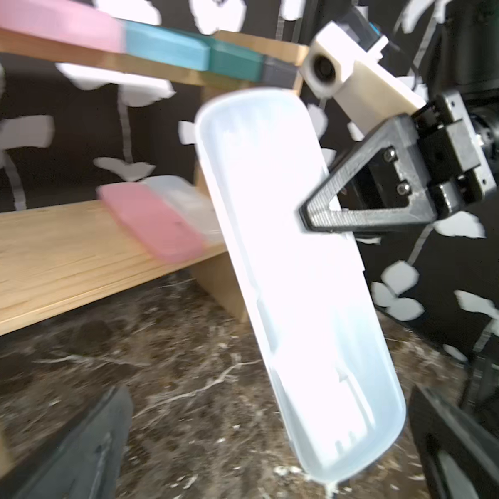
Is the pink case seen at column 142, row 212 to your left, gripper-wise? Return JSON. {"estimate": true}
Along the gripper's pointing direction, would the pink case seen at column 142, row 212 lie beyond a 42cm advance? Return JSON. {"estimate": false}
